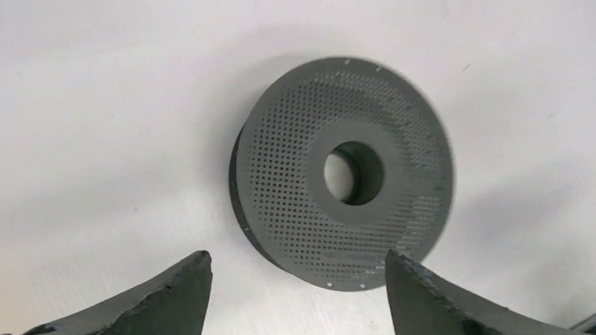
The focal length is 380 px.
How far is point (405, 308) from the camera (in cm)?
12.2
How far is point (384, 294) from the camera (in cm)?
39.9
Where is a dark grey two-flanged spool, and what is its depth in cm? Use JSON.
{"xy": [338, 102], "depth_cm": 32.2}
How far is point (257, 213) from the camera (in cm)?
29.8
